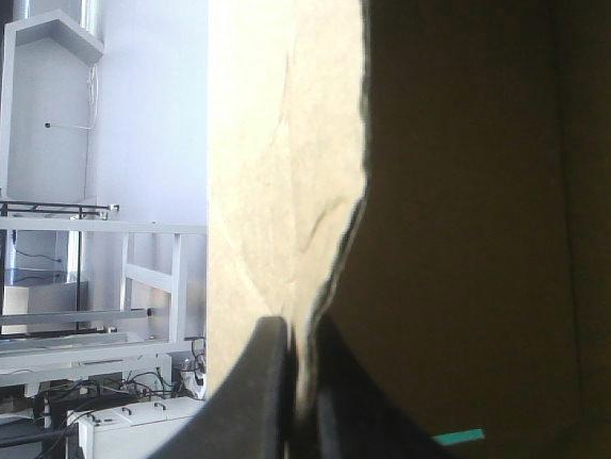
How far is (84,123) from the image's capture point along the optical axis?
13.543ft

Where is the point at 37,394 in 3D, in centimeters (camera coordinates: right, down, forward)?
(-142.2, 87.6, 282.8)

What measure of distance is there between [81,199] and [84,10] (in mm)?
1475

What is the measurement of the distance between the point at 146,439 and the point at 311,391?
262.0 cm

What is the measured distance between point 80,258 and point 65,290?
0.857 feet

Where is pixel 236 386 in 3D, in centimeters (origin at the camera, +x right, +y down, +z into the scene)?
(-1.1, 2.5, 8.5)

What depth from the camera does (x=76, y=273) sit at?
13.272 ft

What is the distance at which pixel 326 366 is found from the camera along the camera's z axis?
0.301 feet

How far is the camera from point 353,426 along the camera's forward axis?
74 mm

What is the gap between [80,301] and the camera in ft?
13.334

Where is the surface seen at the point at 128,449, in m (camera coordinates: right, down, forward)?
(-0.789, 0.981, 2.385)

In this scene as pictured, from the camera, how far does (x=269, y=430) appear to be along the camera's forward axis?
0.241 ft

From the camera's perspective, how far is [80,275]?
406.9 centimetres

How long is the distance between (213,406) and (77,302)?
14.364 feet

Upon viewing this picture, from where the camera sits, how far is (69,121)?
407.0 centimetres

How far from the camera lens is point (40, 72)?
12.983 ft

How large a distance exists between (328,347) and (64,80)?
4.540m
